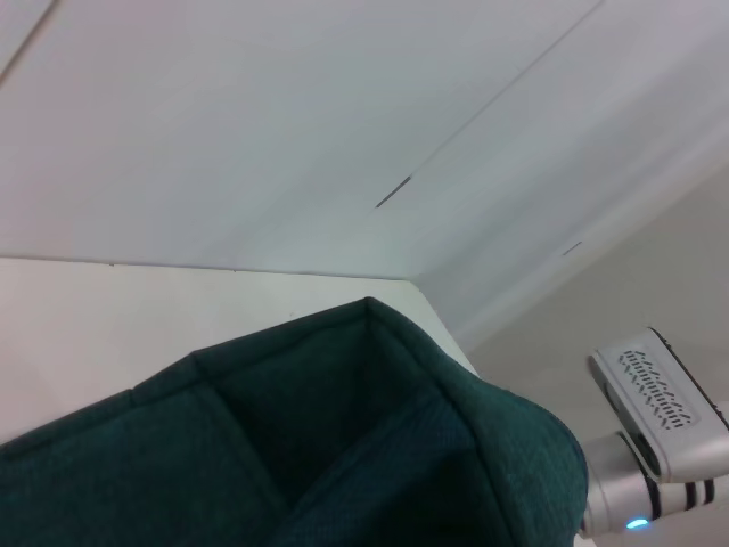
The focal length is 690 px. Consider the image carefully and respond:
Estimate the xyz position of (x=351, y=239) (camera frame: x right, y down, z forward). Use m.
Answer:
(-0.005, -0.035, 0.658)

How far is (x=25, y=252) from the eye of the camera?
0.415 meters

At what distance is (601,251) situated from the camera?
1445mm

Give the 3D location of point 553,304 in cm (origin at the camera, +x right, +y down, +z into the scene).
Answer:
(43.5, 6.3, 154.8)

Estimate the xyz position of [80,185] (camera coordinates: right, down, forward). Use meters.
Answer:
(-0.153, -0.051, 0.388)

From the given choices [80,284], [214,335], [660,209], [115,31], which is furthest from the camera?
[660,209]

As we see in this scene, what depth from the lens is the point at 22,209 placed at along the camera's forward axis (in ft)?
1.251

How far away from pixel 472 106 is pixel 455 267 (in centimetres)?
40.2

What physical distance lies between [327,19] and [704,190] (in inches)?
50.15

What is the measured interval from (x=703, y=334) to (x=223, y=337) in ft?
4.070

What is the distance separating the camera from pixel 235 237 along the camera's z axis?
535 mm

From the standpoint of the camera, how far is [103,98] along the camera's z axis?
1.122ft

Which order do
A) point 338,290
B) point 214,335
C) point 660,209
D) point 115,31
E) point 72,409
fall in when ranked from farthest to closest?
point 660,209, point 338,290, point 214,335, point 72,409, point 115,31

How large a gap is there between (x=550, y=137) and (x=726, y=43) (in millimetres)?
228

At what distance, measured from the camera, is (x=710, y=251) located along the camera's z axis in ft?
4.700

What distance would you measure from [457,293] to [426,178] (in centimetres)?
46.4

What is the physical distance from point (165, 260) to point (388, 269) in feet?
1.112

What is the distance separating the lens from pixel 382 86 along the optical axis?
460 millimetres

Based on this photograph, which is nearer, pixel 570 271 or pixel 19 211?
pixel 19 211

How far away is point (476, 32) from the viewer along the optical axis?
465 millimetres

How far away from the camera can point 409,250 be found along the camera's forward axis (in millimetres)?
774

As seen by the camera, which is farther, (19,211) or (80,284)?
(80,284)

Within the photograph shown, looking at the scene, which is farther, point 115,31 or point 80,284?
point 80,284
